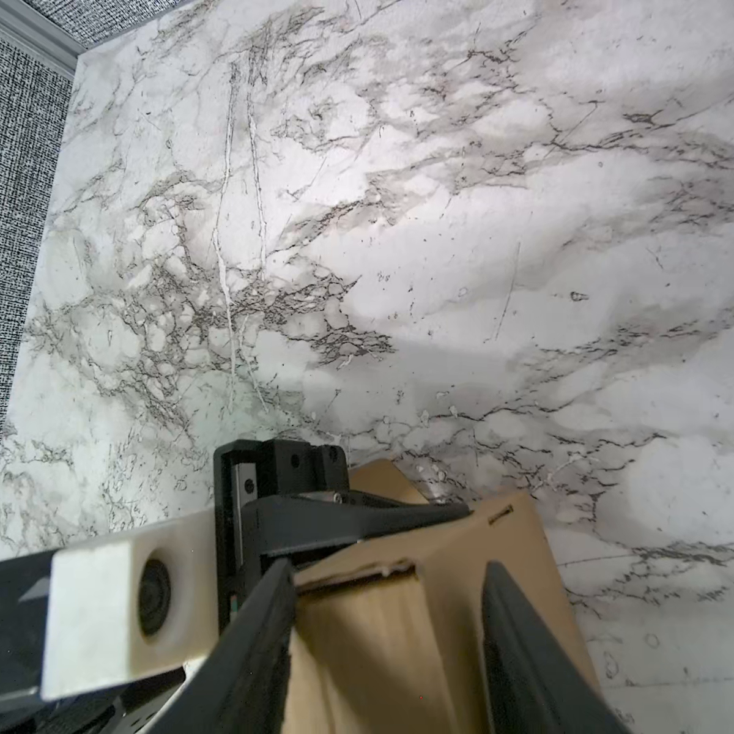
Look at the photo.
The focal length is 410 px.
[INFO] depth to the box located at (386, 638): 8.6 centimeters
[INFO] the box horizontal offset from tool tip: Left by 0.2 centimeters
